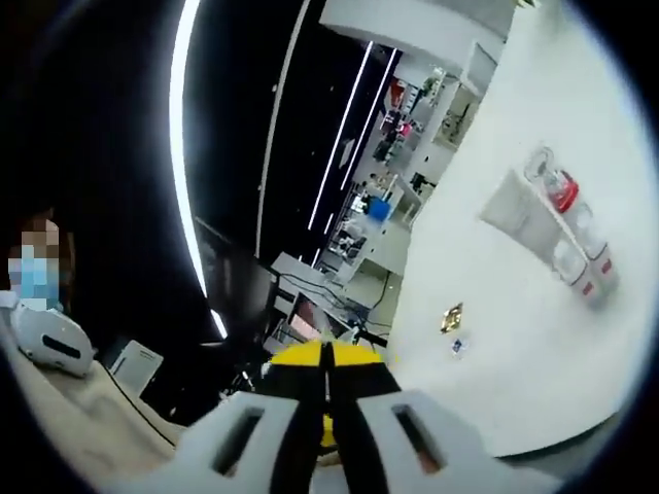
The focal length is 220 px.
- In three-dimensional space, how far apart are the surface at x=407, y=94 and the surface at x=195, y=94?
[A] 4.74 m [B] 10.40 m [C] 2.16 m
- A
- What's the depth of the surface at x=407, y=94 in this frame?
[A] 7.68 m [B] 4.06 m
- B
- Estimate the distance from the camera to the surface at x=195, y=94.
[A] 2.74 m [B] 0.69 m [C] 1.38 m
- C
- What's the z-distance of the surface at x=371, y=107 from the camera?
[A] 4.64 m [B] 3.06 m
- A
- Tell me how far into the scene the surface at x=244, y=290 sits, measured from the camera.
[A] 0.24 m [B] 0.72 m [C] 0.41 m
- B
